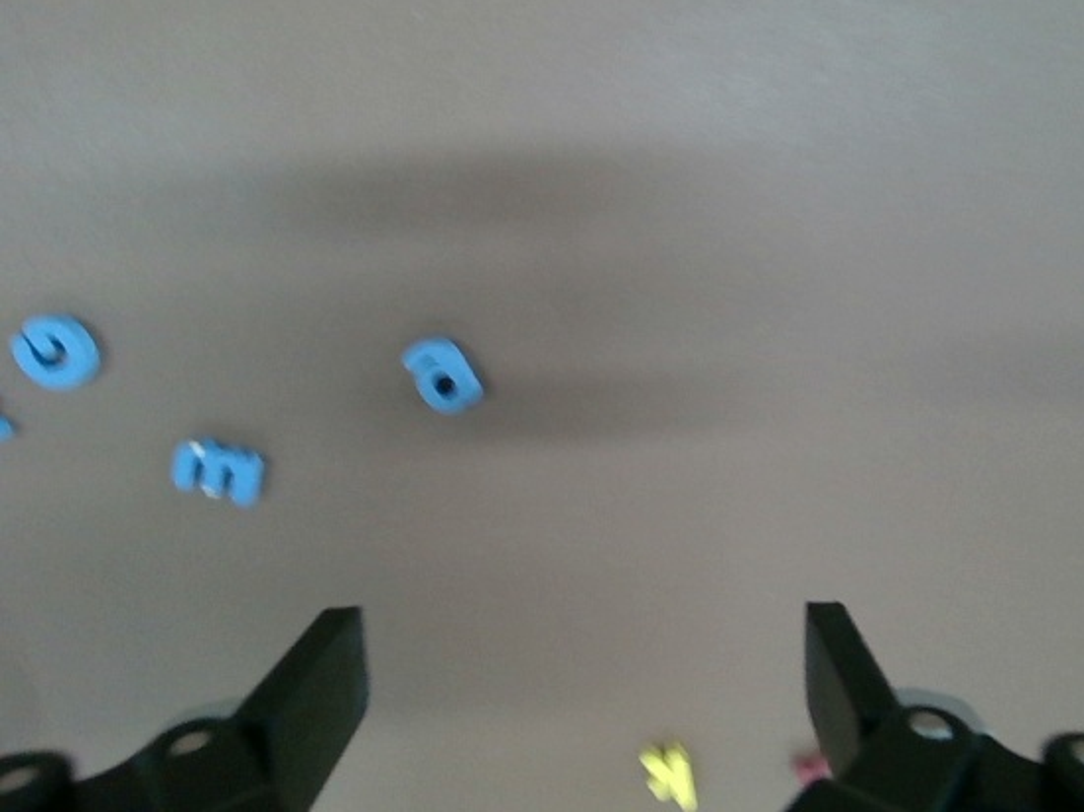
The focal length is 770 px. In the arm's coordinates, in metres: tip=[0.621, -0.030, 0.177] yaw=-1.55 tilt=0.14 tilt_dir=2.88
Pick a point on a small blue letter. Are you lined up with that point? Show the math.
Small blue letter: at (54, 347)
Going straight down, the gripper lands at: (622, 373)
Gap right in the image ≈ -0.254 m
Gap up in the image ≈ 0.014 m
Image right, in the arm's axes = (cos(yaw), sin(yaw)) = (cos(-1.55), sin(-1.55)) = (0.021, -1.000)
Image up, in the arm's axes = (-sin(yaw), cos(yaw)) = (1.000, 0.021)
Move = gap right · image right + gap up · image up = -0.254 · (0.021, -1.000) + 0.014 · (1.000, 0.021) = (0.009, 0.254) m
Goal = tip + move = (0.621, -0.030) + (0.009, 0.254) = (0.630, 0.224) m
Length of the move = √(0.009² + 0.254²) = 0.254 m
Lined up (within 0.02 m)? 0.254 ≥ 0.02, so no
